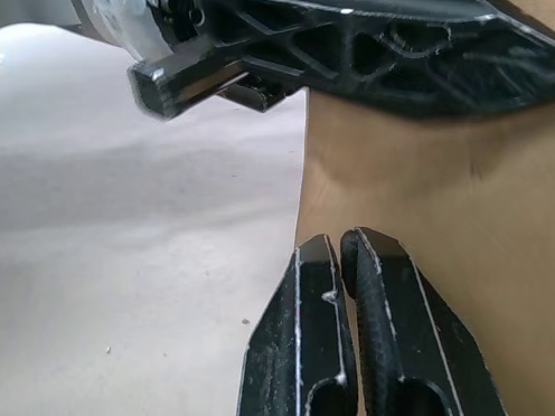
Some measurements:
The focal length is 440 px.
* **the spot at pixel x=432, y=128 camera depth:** 9.1 centimetres
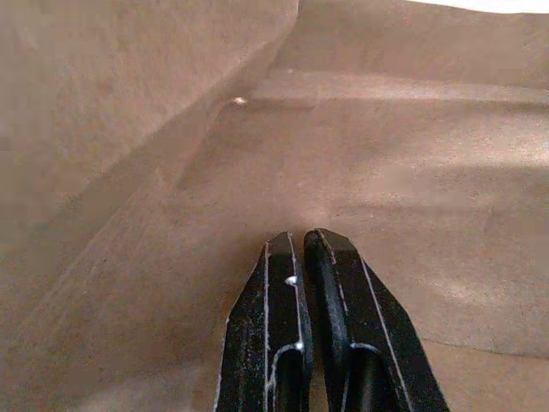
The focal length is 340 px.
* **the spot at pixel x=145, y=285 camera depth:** 9.4 centimetres
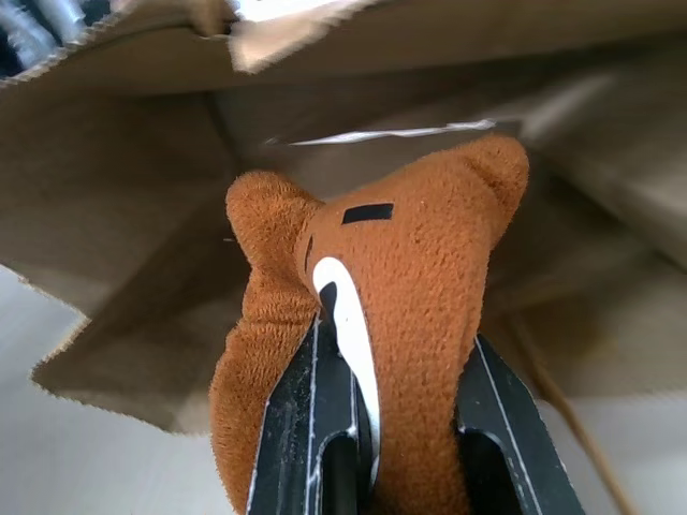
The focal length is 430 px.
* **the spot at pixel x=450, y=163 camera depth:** 8.2 centimetres
